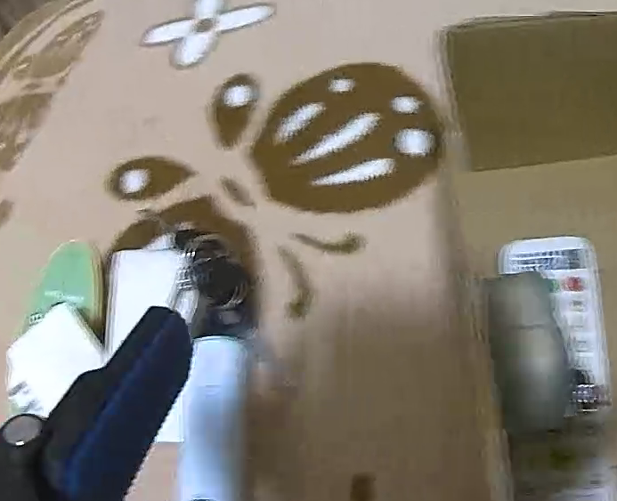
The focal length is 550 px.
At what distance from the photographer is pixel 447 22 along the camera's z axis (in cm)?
36.0

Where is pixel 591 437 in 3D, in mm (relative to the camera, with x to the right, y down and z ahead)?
(116, 86, 205)

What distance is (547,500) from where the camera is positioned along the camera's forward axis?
0.200 m

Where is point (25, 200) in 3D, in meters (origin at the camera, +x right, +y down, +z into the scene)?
(-0.217, -0.028, 0.377)

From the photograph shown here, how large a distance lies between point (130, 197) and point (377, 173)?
16.3 centimetres

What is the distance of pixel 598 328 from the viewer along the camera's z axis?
22.3cm

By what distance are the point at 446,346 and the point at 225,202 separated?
0.156 m

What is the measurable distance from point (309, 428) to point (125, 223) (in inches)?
6.83

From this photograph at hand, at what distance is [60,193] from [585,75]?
13.59 inches

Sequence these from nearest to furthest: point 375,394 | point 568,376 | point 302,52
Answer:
point 568,376 < point 375,394 < point 302,52

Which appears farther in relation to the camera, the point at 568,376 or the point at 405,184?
the point at 405,184

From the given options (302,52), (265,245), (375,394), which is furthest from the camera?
(302,52)

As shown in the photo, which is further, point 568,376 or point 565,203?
point 565,203

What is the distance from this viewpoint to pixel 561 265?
0.784 ft

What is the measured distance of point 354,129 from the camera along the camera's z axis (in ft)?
1.089

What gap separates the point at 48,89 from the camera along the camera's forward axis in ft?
1.503

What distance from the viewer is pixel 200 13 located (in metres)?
0.435

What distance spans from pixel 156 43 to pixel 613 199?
37.2cm

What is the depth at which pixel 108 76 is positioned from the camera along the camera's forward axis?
42.6 cm

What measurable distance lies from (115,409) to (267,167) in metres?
0.258

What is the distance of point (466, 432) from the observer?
0.238 meters

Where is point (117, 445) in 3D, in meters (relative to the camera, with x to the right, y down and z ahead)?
(-0.034, 0.035, 0.088)

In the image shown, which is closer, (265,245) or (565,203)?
(565,203)
